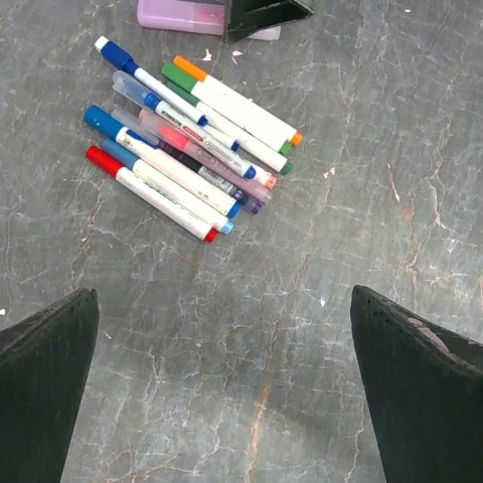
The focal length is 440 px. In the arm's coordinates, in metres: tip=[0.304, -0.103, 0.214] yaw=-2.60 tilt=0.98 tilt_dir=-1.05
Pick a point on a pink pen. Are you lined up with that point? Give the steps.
Pink pen: pixel (154, 123)
Where the gripper would land, going straight down: (218, 290)
Gap right in the image: about -0.050 m
Gap up in the image: about 0.130 m
Image right, in the arm's axes = (cos(yaw), sin(yaw)) = (cos(-2.60), sin(-2.60)) = (-0.857, -0.516)
Image up, in the arm's axes = (-sin(yaw), cos(yaw)) = (0.516, -0.857)
Move = gap right * image right + gap up * image up = -0.050 * (-0.857, -0.516) + 0.130 * (0.516, -0.857) = (0.110, -0.086) m
Goal = tip + move = (0.304, -0.103) + (0.110, -0.086) = (0.414, -0.189) m
Length of the move = sqrt(0.110^2 + (-0.086)^2) = 0.140 m
Lined up (within 0.02 m)? 0.140 >= 0.02, so no
